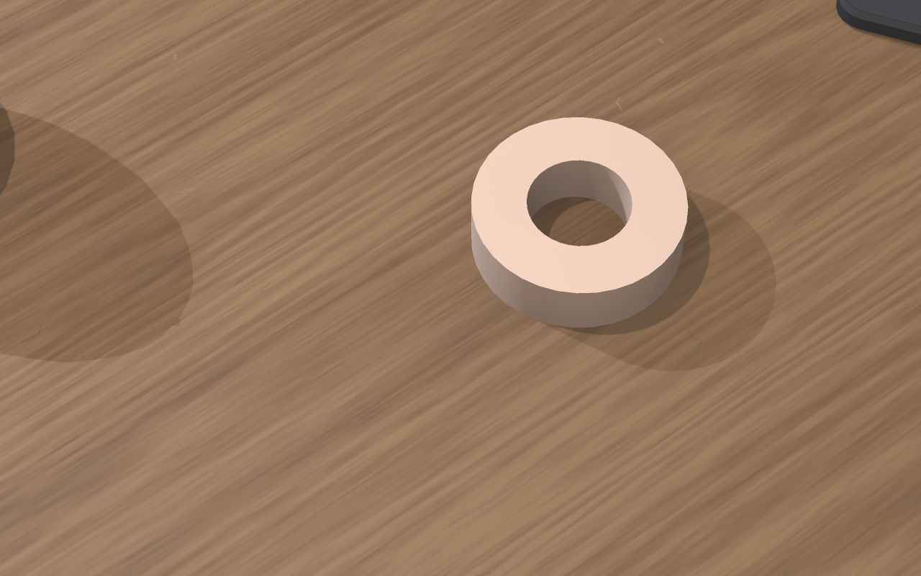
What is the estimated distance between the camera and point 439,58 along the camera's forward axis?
0.654 meters

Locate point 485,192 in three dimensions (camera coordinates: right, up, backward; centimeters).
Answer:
(0.8, 2.9, -60.0)

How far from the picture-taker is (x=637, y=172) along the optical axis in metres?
0.604

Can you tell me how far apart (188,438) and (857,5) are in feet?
0.865

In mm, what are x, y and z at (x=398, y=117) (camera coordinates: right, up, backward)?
(-20, 55, -641)

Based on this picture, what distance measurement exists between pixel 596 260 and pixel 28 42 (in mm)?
211

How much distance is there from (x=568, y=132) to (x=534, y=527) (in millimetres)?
128

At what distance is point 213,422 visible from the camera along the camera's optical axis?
57.9cm

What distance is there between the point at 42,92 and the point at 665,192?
20.7 centimetres

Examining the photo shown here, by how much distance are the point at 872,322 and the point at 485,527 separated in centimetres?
13.6

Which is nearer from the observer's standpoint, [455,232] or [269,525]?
[269,525]

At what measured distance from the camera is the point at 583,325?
1.953 feet

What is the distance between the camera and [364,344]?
23.35 inches

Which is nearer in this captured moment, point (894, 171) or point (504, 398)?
point (504, 398)

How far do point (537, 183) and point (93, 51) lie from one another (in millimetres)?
161

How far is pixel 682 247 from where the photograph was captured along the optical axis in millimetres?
604

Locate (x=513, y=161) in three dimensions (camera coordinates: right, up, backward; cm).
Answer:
(1.6, 3.9, -60.7)

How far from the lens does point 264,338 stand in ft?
1.951

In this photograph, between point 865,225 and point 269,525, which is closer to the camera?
point 269,525

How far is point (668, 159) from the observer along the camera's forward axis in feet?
1.991

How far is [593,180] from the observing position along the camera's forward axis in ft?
2.014
